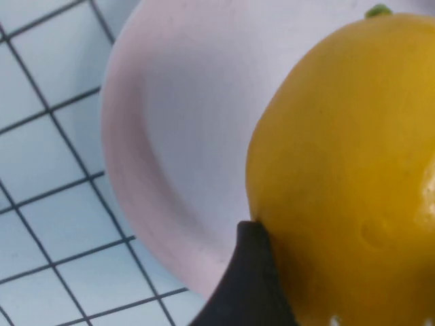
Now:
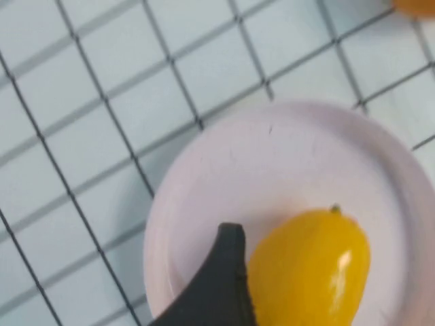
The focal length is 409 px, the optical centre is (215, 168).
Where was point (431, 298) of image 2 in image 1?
out of view
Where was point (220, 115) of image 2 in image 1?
out of view
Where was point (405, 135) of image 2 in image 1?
out of view
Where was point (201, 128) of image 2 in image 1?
out of view
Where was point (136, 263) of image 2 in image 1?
[97, 156]
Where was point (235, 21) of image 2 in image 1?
out of view
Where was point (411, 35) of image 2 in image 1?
out of view
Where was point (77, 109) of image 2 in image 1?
out of view
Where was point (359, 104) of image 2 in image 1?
out of view
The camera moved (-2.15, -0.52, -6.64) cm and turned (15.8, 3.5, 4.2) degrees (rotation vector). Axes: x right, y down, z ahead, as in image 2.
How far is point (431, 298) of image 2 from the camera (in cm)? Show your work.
In image 1: out of view, so can't triangulate
Depth ≈ 25.2 cm
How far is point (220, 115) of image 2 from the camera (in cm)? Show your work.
In image 1: out of view, so can't triangulate
Depth ≈ 26.2 cm
